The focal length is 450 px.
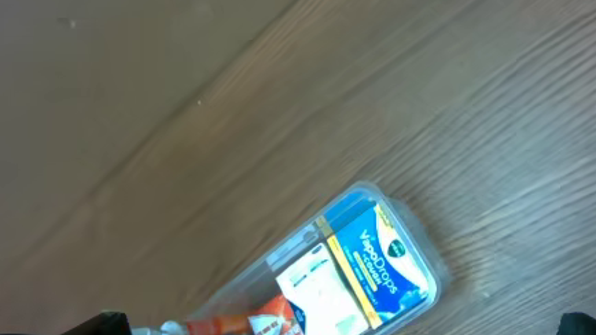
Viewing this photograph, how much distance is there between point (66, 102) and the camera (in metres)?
0.627

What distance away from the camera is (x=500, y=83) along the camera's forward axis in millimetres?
455

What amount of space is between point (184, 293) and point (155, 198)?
6.31 inches

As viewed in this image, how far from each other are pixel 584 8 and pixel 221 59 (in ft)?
1.530

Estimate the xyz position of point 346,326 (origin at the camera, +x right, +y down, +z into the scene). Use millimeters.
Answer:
(53, 171, 474)

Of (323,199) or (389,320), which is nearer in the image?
(389,320)

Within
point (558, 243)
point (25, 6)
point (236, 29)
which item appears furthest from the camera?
point (236, 29)

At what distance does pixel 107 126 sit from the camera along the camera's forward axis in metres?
0.701

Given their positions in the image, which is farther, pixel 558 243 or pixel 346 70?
pixel 346 70

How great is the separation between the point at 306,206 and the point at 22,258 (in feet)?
2.219

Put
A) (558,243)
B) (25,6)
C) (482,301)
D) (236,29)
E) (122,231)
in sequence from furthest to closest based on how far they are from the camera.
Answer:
(122,231), (236,29), (25,6), (482,301), (558,243)

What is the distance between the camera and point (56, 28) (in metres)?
0.526

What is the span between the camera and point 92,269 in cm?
80.2

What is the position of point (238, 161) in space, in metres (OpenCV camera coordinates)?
(-0.083, -0.008, 0.645)

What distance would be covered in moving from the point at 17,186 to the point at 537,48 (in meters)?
0.764

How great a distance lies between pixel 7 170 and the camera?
0.701m

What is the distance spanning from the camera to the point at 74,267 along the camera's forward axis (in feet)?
2.732

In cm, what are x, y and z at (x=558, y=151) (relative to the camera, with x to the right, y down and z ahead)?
(25.6, -1.6, 41.7)

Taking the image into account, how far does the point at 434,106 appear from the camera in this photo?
493 mm

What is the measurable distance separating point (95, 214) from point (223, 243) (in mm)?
305

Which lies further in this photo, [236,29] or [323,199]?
[236,29]

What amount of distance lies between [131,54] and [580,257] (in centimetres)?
57.0

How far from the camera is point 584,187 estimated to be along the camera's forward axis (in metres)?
0.401
